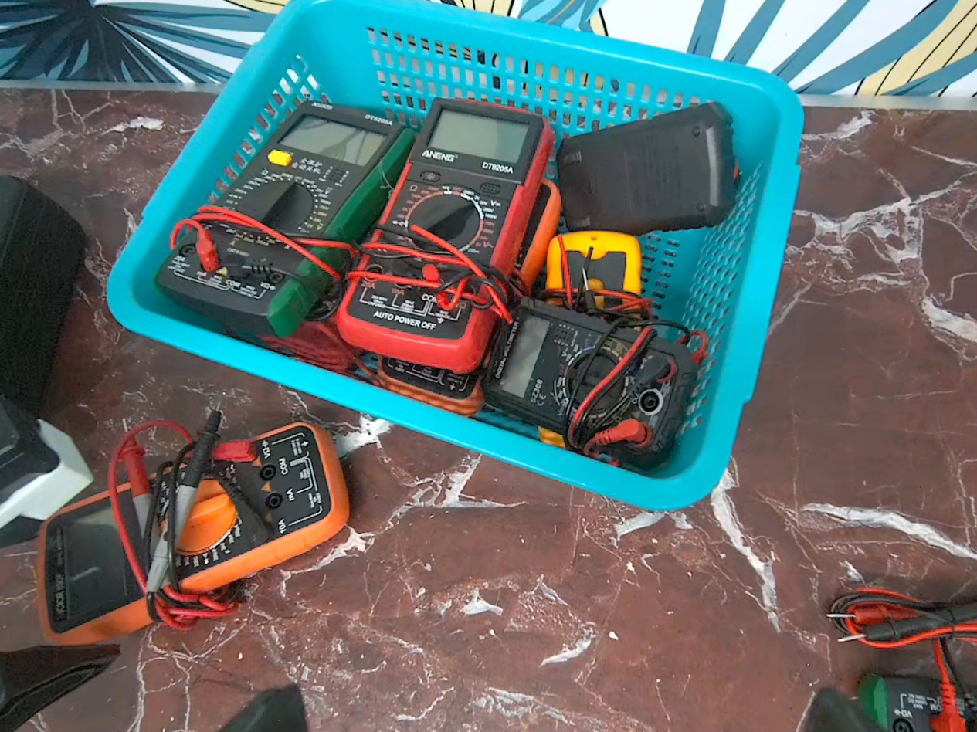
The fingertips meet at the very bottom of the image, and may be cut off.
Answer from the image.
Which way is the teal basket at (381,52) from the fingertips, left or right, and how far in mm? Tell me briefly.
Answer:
From here, 125 millimeters left.
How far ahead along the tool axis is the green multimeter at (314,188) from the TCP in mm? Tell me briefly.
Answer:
281 millimeters along the approach axis.
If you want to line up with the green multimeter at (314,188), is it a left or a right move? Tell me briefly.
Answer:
Confirmed: left.
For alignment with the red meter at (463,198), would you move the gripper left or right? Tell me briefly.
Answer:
Left, no doubt.
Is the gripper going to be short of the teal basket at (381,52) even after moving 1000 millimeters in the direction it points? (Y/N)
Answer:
N
